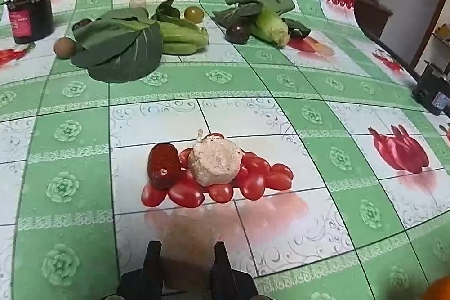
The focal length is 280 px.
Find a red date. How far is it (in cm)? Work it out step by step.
Location: (164, 162)
Opposite edges: (163, 143), (163, 189)
Apparent size = 189 - 143 = 46 px
Real size ~ 2.7 cm
Distance from the camera = focal length * real size / apparent size = 280 * 2.7 / 46 = 16.4 cm
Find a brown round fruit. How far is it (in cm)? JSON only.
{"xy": [64, 46], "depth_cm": 23.3}
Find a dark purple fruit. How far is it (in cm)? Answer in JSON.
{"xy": [238, 32], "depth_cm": 27.8}
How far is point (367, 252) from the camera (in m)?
0.144
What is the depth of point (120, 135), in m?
0.183
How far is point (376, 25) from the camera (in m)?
1.116
